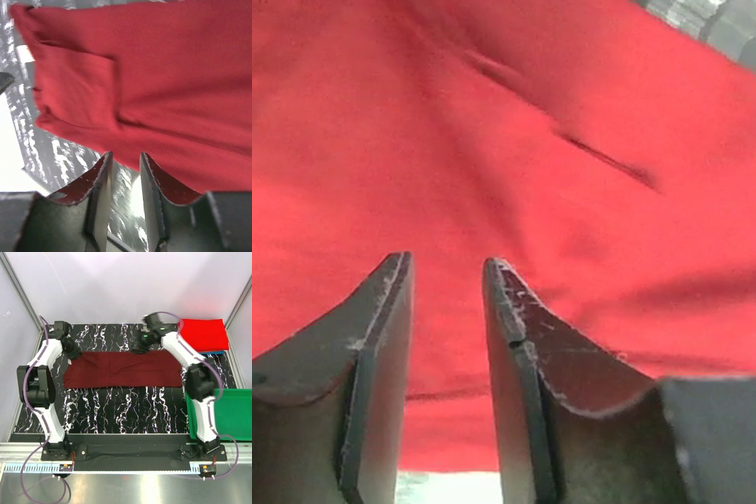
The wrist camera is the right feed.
**For the cloth at (469, 128), what's the left/right correction for the gripper in mm? A rough figure will do.**
Right by 7 millimeters

**Along the gripper's forward direction, how far do the fingertips have left to the cloth at (469, 128) in mm? A rough figure will do.**
85 millimeters

